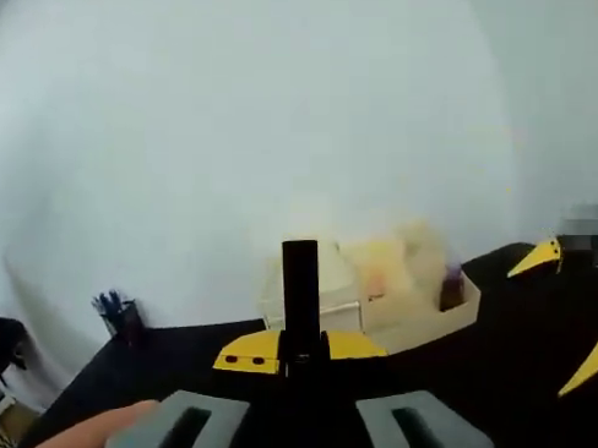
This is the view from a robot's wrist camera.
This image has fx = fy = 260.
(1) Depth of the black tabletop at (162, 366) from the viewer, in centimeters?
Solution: It's about 39.8cm away.
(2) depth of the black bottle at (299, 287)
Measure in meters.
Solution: Looks like 0.101m.
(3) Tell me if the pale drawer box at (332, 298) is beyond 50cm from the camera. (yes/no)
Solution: No.
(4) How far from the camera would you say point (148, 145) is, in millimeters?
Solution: Roughly 466mm.
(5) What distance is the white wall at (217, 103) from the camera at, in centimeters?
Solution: I'd say 46.2cm.
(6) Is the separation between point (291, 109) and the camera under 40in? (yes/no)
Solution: Yes.
